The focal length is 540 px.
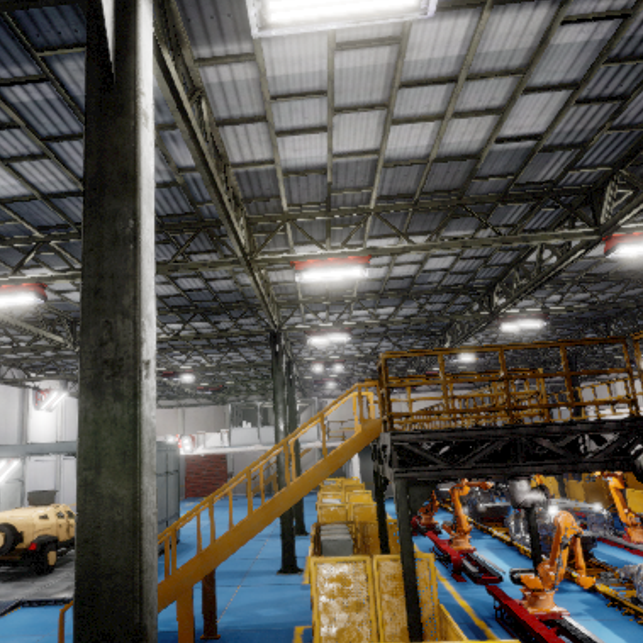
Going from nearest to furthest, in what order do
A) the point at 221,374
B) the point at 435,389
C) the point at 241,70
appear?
the point at 241,70 → the point at 221,374 → the point at 435,389

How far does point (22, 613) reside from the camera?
13959 millimetres

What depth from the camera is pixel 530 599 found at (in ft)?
38.8

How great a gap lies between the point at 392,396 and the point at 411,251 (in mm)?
38254

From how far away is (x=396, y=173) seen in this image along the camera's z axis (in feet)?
35.9

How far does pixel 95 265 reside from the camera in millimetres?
3784

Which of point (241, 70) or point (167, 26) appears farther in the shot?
point (241, 70)

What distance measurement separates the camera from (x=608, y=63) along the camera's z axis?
26.9ft

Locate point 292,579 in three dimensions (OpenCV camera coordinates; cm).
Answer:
(-97, 802, 1675)

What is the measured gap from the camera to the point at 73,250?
13230mm

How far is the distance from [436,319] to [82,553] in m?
17.1

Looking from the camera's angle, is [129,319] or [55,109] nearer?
[129,319]

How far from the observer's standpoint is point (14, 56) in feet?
22.1

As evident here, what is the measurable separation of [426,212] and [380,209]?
47.8 inches

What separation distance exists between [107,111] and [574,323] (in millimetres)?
26834

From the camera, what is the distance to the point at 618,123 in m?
9.94

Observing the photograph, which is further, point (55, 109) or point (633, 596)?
point (633, 596)

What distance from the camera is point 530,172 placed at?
1146cm

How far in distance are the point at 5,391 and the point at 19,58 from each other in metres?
25.2

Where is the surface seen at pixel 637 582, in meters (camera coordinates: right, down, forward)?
(6.45, 5.42, 11.87)

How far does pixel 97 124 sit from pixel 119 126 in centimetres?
18

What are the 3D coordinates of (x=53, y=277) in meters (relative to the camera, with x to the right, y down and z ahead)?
(-6.18, -1.01, 11.91)

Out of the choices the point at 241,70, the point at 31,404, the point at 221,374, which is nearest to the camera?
the point at 241,70
